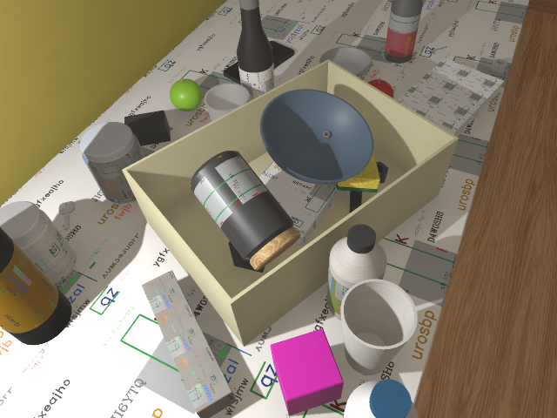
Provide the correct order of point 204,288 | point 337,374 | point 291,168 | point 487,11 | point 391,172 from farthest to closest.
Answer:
point 487,11
point 391,172
point 291,168
point 204,288
point 337,374

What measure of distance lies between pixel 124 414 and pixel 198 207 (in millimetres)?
309

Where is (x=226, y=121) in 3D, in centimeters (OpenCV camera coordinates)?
(-7.8, -13.2, 65.6)

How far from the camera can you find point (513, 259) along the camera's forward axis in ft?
5.40

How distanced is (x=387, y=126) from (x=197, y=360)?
1.462 ft

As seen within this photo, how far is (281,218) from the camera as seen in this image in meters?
0.51

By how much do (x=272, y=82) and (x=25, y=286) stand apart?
490 mm

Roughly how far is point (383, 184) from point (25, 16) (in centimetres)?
60.9

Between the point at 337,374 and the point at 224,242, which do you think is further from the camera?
the point at 224,242

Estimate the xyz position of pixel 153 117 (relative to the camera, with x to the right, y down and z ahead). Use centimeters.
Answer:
(-22.2, -16.2, 77.5)

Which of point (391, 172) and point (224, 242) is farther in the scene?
point (391, 172)

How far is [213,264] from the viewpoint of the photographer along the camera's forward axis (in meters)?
0.63

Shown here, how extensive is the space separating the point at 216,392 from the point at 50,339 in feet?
0.81

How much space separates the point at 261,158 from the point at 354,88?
193mm

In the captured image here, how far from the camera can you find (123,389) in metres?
0.53

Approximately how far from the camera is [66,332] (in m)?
0.58

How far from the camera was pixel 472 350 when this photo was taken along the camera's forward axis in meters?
1.45

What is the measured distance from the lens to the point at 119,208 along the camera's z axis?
0.71 m

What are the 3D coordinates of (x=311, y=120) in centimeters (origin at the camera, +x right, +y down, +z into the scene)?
(5.1, -13.7, 67.7)

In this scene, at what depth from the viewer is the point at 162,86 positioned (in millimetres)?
907

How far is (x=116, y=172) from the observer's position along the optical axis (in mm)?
652

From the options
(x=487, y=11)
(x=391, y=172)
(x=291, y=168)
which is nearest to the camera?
(x=291, y=168)

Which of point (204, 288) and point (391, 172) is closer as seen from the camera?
point (204, 288)
